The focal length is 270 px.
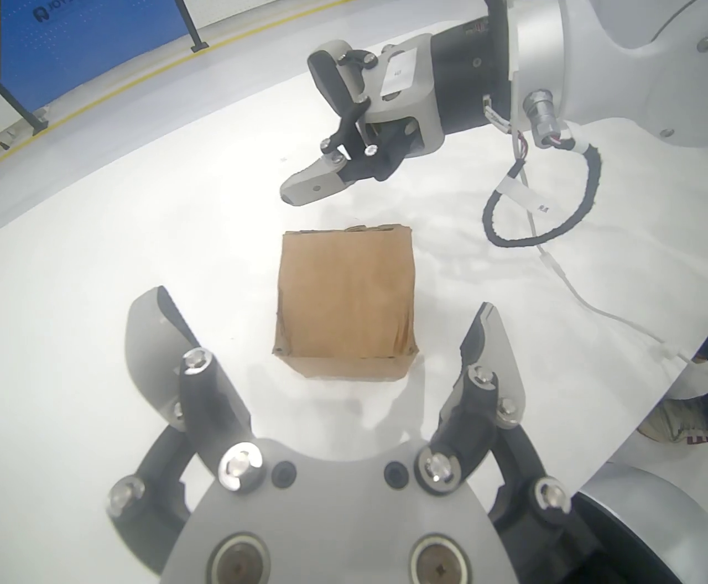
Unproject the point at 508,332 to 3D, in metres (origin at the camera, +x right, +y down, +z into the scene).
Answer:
(0.133, 0.033, 0.211)

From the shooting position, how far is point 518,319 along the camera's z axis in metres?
0.214

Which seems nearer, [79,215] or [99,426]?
[99,426]

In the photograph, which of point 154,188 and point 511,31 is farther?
point 154,188

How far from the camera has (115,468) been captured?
19.1cm

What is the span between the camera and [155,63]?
212.1 centimetres

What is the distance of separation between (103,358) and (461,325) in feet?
1.057

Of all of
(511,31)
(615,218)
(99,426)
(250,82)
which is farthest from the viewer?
(250,82)

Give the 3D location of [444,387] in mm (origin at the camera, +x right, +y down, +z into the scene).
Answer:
(75, 72, 197)

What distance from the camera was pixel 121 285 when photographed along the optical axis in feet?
0.890

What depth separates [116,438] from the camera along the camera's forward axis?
20.2 cm

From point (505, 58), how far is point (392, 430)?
0.228 metres

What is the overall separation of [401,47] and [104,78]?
11.154 ft

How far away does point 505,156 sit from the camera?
0.298m

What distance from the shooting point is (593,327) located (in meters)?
0.204

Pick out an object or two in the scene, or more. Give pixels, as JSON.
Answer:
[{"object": "carton", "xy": [345, 298]}]

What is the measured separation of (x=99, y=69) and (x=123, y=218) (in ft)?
9.471

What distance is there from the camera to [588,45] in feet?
0.338
